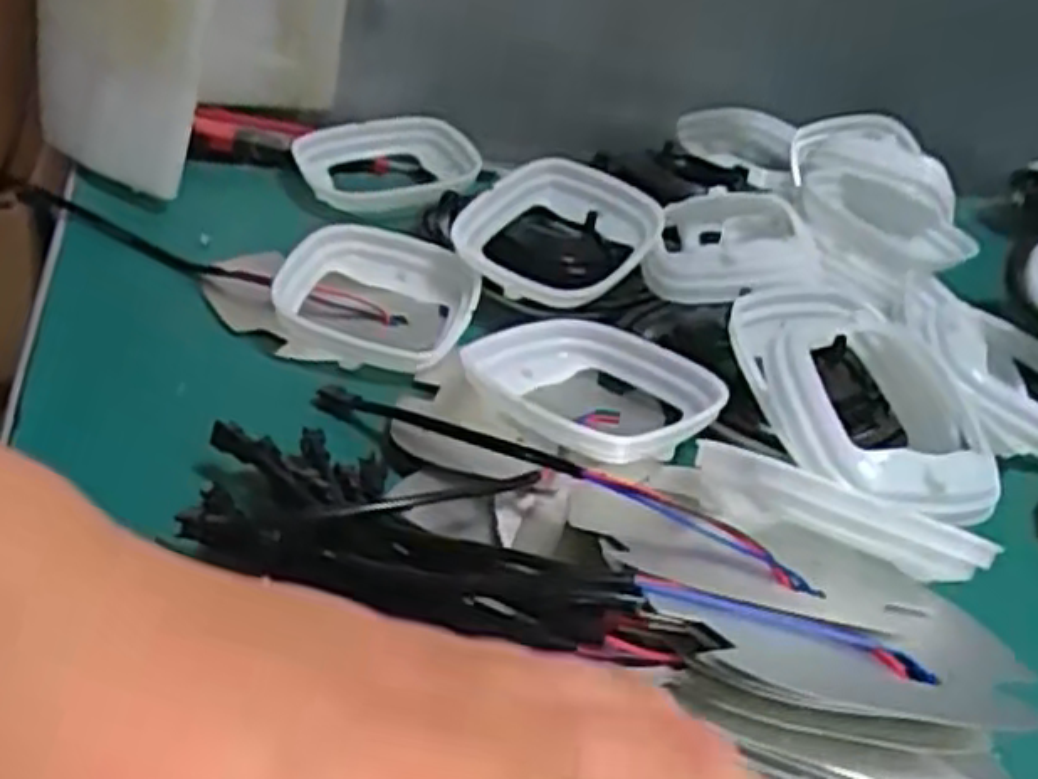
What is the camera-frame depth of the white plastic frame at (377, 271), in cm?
51.8
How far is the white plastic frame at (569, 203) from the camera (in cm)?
55.2
